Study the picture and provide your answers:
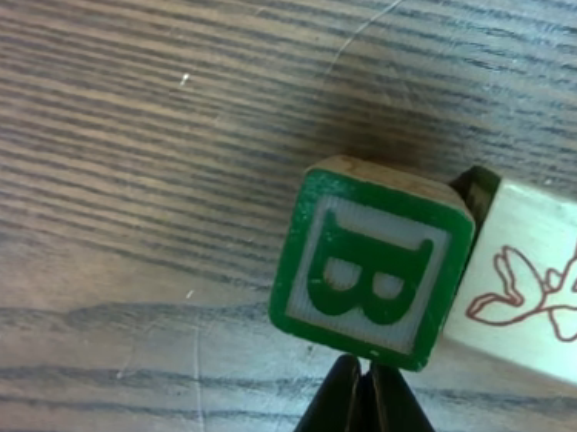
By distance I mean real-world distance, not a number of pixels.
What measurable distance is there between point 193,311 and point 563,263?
0.085 m

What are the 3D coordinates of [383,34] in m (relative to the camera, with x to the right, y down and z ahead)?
(0.021, -0.039, 0.104)

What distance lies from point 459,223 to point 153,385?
9.2 centimetres

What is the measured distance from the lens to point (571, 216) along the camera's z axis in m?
0.074

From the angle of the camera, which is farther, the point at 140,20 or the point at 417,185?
the point at 140,20

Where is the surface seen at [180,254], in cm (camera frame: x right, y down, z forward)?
(-2.5, 0.9, 12.4)

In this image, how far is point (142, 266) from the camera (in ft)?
0.417

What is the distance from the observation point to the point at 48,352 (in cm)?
13.7

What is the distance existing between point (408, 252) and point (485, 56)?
0.050 meters

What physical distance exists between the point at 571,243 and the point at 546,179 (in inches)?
1.24

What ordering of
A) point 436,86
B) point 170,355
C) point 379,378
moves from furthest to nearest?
point 170,355
point 436,86
point 379,378

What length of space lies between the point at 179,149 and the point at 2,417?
0.088 meters

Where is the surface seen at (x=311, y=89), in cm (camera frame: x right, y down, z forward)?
(0.5, -2.8, 11.0)

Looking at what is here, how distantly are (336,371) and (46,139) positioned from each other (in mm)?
89

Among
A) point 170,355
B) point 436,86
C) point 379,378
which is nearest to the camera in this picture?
point 379,378

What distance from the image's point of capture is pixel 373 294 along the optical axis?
83 mm

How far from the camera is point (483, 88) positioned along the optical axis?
0.332 ft

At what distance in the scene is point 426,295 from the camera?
0.081 meters

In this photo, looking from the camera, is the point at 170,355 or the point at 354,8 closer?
the point at 354,8

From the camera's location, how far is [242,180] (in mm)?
117

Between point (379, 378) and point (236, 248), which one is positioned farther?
point (236, 248)

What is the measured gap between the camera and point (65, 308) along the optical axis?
0.439 feet

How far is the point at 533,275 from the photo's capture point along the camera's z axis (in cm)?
7.6
